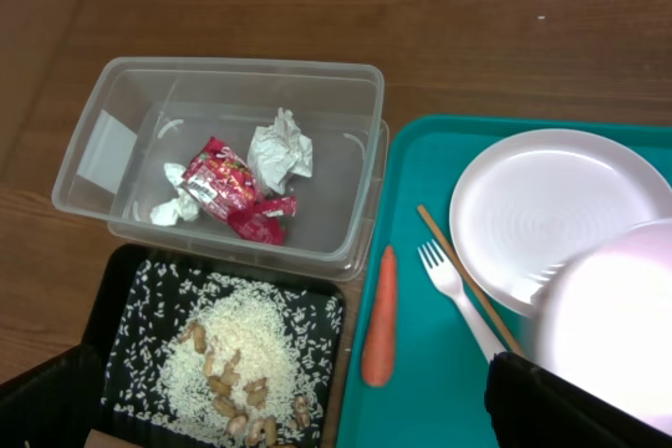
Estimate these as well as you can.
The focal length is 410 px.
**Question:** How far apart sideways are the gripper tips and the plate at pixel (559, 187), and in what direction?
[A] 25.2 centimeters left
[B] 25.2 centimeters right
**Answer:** B

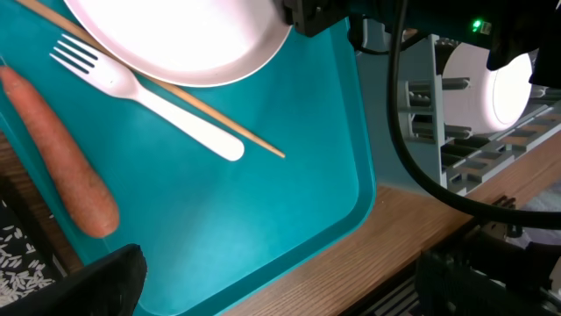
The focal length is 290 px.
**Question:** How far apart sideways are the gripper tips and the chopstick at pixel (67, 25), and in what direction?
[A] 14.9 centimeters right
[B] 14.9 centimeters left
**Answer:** B

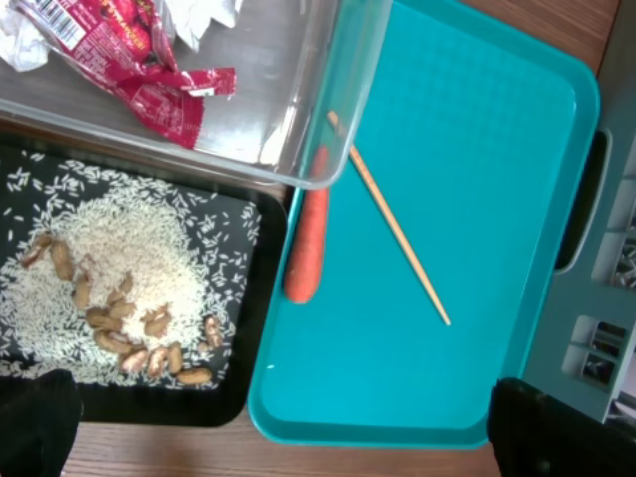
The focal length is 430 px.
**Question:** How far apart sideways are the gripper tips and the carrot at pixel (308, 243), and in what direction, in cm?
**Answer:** 1.9 centimeters right.

